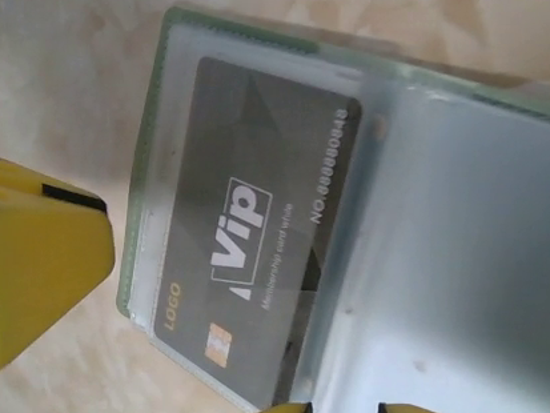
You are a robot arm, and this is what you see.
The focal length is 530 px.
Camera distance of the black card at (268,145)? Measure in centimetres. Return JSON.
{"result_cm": 13.8}
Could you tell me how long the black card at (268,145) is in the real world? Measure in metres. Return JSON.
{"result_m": 0.090}
